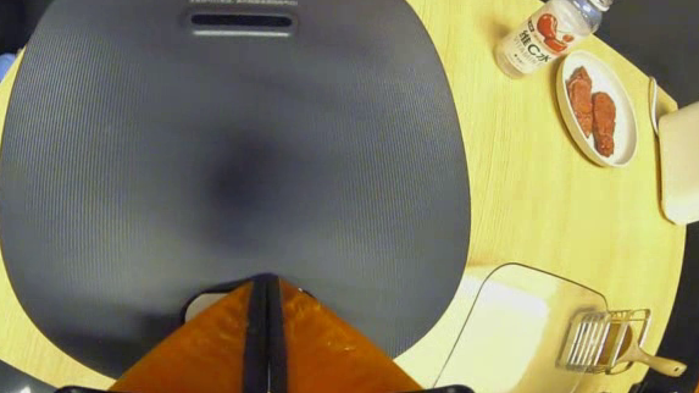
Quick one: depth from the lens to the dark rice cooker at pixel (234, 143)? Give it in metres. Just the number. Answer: 0.160
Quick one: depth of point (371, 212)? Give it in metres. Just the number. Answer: 0.177
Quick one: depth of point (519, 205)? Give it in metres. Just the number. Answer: 0.426
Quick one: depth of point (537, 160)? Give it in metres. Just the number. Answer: 0.453
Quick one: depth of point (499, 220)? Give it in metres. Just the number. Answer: 0.413
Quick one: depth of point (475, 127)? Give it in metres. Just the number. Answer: 0.432
